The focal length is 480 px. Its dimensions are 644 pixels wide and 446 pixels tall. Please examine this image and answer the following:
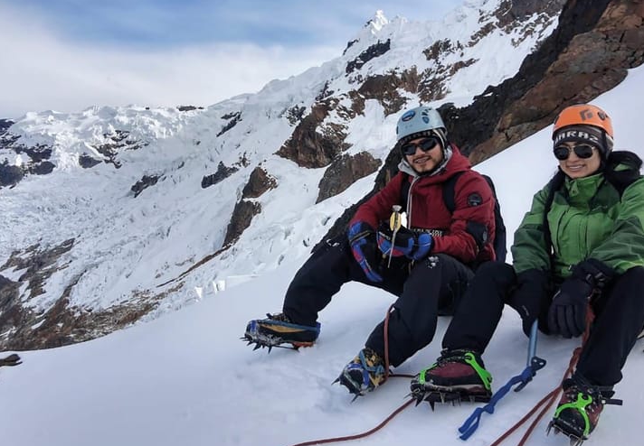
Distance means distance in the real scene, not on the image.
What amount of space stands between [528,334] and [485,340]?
387 millimetres

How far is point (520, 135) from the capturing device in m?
12.2

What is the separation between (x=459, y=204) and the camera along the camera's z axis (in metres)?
3.31

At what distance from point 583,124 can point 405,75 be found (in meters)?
54.6

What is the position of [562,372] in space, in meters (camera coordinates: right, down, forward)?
(1.22, 0.76, 2.53)

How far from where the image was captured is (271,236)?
94.4ft

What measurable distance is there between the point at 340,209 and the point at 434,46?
128 feet

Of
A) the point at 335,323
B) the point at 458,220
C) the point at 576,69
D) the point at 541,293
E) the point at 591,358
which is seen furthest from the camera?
the point at 576,69

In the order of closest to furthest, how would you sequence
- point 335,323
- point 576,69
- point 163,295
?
point 335,323
point 576,69
point 163,295

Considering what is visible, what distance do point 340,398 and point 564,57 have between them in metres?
11.8

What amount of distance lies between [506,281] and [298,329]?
1.54 m

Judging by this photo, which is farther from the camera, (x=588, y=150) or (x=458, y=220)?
(x=458, y=220)

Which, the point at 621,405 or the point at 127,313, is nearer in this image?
the point at 621,405

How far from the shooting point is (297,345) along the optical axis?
3.63m

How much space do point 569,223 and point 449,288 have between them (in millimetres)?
802

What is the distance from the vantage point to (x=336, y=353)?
3474 mm

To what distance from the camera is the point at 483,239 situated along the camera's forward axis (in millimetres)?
3204

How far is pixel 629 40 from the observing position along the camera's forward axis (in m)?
10.6

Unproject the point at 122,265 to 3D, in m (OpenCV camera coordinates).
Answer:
(-26.18, 5.61, 61.76)

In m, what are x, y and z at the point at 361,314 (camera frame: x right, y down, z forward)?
(0.34, 0.80, 4.26)

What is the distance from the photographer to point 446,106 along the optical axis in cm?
1986

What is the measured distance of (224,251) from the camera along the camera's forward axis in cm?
3558

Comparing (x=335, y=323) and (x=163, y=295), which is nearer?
(x=335, y=323)
